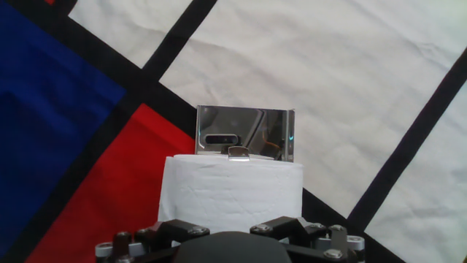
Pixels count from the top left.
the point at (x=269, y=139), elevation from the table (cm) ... 8.3
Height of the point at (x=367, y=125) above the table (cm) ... 0.0
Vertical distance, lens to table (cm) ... 37.3
